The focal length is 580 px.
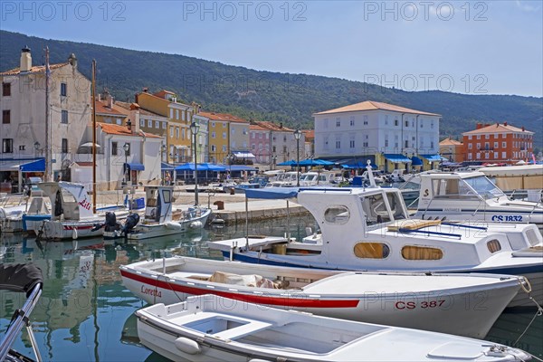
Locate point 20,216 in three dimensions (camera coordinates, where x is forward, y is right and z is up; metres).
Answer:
(27.97, -12.17, -1.73)

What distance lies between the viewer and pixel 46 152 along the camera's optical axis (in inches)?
1473

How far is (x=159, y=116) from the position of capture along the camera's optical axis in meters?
67.4

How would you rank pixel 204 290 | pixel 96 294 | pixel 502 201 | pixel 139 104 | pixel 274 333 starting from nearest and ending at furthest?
pixel 274 333 < pixel 204 290 < pixel 96 294 < pixel 502 201 < pixel 139 104

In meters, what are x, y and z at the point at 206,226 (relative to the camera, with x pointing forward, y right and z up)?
(30.44, -3.41, -2.41)

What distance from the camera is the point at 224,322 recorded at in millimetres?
9297

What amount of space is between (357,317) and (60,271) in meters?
12.4

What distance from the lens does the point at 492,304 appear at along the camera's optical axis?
32.9 ft

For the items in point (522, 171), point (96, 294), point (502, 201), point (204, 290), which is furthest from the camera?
point (522, 171)

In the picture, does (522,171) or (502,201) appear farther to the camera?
(522,171)

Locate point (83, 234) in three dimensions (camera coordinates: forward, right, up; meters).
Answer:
(25.52, -8.30, -2.38)

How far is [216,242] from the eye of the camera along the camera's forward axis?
1428 centimetres

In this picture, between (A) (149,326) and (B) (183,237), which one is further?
(B) (183,237)

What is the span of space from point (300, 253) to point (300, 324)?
510 centimetres

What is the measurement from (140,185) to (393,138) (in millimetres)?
37665

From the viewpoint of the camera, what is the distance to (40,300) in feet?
47.3

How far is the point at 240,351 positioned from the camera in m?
7.60

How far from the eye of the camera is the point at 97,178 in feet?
163

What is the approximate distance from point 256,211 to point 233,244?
1945cm

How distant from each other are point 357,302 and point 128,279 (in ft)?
17.0

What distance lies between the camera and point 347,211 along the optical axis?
1261 cm

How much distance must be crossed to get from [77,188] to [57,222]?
5.59 ft

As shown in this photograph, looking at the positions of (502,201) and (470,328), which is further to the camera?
(502,201)
